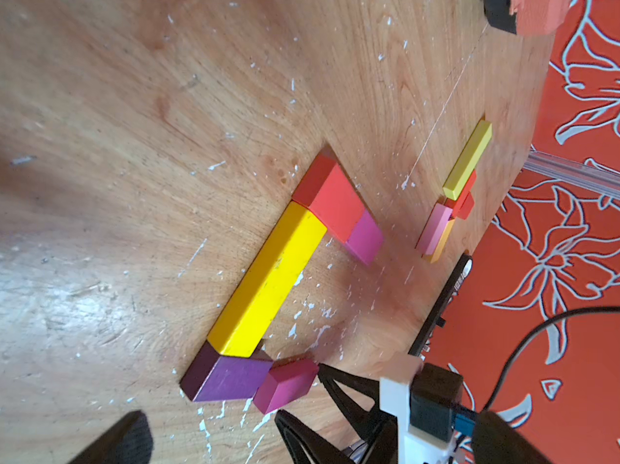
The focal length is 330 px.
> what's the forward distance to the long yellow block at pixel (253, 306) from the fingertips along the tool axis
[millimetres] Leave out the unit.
87
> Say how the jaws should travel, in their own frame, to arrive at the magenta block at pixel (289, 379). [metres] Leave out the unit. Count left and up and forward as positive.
[+0.015, -0.122, +0.124]
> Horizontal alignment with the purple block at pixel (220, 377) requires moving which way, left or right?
left
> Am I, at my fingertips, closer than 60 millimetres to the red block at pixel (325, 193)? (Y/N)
N
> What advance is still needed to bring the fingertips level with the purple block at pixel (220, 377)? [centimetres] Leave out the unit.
7.4
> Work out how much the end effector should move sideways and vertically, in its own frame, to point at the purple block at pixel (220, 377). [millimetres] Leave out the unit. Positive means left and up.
[+51, -64]
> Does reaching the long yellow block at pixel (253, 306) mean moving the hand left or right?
left
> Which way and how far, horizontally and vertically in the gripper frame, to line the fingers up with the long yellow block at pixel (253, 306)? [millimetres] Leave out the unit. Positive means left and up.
[+31, -26]
